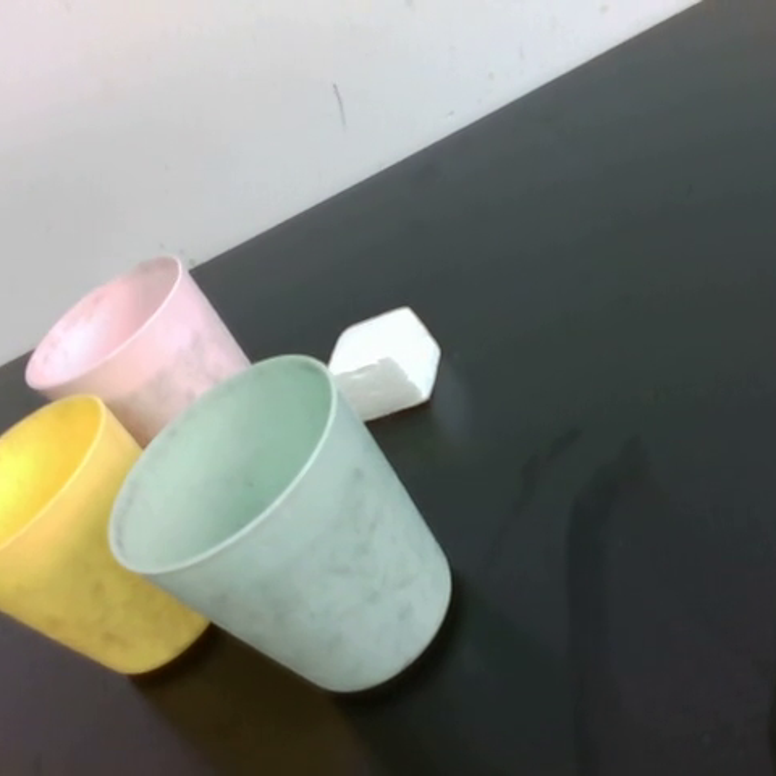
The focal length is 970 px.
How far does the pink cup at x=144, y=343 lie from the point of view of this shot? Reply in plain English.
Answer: The camera is 37.9 cm from the pink cup at x=144, y=343.
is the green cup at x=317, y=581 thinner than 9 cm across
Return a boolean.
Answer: True
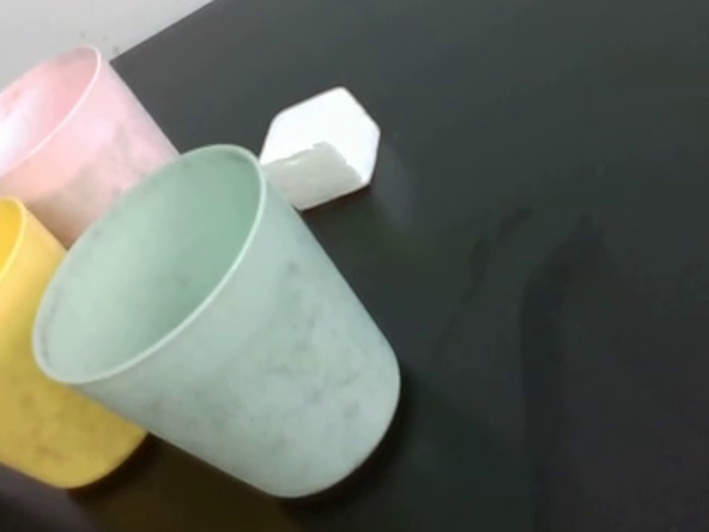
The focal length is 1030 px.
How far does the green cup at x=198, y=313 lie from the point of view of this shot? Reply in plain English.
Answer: The camera is 24.7 cm from the green cup at x=198, y=313.
